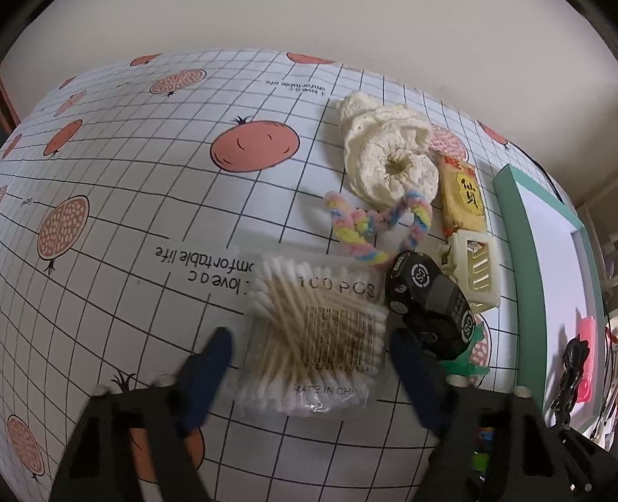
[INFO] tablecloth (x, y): x=149, y=190
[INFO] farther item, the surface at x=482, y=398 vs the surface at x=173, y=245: the surface at x=173, y=245
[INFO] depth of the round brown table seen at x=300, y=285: can't see any round brown table
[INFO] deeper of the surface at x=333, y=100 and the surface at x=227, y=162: the surface at x=333, y=100
